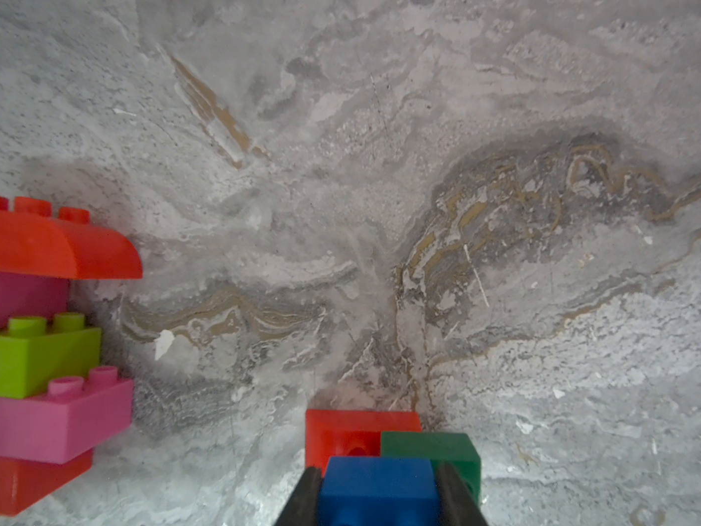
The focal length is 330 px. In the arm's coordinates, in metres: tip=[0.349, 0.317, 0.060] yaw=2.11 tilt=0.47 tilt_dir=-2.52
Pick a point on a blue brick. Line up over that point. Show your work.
Blue brick: pixel (377, 501)
Where the gripper would land: (383, 485)
Offset right in the image: about -0.001 m
Offset up in the image: about 0.006 m, after correcting for the viewing angle (in raw pixels, the point is below the landing spot)
Image right, in the arm's axes = (cos(yaw), sin(yaw)) = (cos(2.11), sin(2.11)) = (-0.513, 0.858)
Image up, in the arm's axes = (-sin(yaw), cos(yaw)) = (-0.858, -0.513)
Move = offset right * image right + offset up * image up = -0.001 * (-0.513, 0.858) + 0.006 * (-0.858, -0.513) = (-0.005, -0.004) m
New position = tip + move = (0.349, 0.317) + (-0.005, -0.004) = (0.344, 0.313) m
Distance to move = sqrt((-0.005)^2 + (-0.004)^2) = 0.006 m
Lined up before the move (within 0.02 m)? 0.006 < 0.02, so yes
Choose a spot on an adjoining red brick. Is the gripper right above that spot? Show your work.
Adjoining red brick: pixel (350, 430)
Where the gripper would land: (383, 485)
Offset right in the image: about -0.014 m
Offset up in the image: about 0.002 m
Image right, in the arm's axes = (cos(yaw), sin(yaw)) = (cos(2.11), sin(2.11)) = (-0.513, 0.858)
Image up, in the arm's axes = (-sin(yaw), cos(yaw)) = (-0.858, -0.513)
Move = offset right * image right + offset up * image up = -0.014 * (-0.513, 0.858) + 0.002 * (-0.858, -0.513) = (0.005, -0.013) m
New position = tip + move = (0.349, 0.317) + (0.005, -0.013) = (0.354, 0.304) m
Distance to move = sqrt(0.005^2 + (-0.013)^2) = 0.014 m
Lined up (within 0.02 m)? 0.014 < 0.02, so yes
